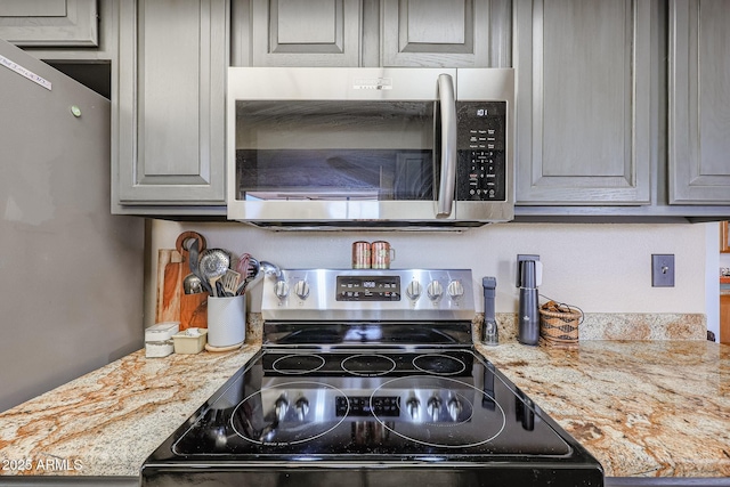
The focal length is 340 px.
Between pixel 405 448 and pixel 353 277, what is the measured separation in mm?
628

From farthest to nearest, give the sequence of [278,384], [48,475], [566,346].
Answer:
[566,346] > [278,384] > [48,475]

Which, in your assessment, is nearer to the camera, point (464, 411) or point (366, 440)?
point (366, 440)

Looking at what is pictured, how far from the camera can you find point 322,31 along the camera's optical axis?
949 mm

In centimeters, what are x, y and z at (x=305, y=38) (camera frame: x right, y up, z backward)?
(-17, 58, -95)

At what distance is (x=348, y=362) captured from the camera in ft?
3.34

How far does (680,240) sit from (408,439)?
133 cm

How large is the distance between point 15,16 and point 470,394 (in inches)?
62.4

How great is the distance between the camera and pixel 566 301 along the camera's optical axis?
126 centimetres

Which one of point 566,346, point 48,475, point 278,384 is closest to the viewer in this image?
point 48,475

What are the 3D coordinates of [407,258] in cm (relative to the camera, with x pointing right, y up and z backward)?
(16, -6, -126)

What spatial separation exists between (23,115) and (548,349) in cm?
159

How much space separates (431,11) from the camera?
951 mm

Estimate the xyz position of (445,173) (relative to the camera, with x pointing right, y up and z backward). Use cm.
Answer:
(20, 17, -84)

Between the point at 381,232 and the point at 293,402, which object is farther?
the point at 381,232

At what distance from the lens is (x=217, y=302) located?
3.55 ft

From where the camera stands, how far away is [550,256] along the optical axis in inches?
50.1

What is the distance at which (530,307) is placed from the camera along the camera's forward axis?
1150mm

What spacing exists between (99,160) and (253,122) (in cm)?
50

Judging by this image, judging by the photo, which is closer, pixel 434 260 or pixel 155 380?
pixel 155 380

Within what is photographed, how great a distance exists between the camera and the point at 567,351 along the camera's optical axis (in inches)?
43.2

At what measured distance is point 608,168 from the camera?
37.2 inches

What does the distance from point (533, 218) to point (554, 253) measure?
25 centimetres
